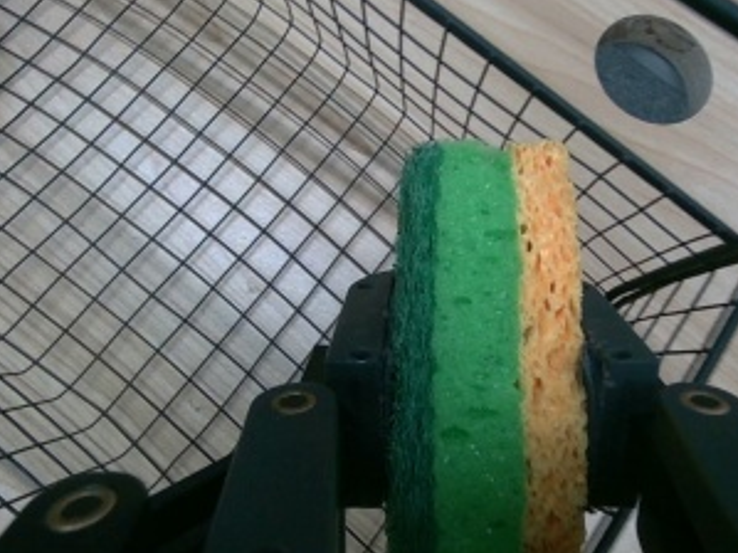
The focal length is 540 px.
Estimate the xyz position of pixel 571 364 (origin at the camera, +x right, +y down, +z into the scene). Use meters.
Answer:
(0.029, 0.013, 0.074)

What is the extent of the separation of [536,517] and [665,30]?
0.724 feet

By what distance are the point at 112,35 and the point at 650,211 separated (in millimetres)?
205

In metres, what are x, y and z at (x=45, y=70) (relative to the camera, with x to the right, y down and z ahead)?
(-0.111, -0.071, 0.198)

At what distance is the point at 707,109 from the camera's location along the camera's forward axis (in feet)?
0.65

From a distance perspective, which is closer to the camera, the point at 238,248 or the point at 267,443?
the point at 267,443

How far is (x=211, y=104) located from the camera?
0.642 feet

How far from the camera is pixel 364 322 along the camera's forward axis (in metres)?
0.09

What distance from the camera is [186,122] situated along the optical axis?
0.19 meters

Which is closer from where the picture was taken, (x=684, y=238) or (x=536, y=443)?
(x=536, y=443)

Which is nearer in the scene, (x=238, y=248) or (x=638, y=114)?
(x=238, y=248)

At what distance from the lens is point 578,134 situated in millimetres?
195

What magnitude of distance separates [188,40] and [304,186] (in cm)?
6.9

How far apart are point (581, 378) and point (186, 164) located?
158 mm

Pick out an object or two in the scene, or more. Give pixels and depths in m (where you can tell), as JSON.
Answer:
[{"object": "mesh floor", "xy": [151, 233]}, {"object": "round grey grommet", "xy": [652, 67], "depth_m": 0.221}]

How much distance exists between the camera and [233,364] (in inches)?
6.99

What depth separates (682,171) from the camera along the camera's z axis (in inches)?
7.60

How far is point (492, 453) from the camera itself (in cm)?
7.0
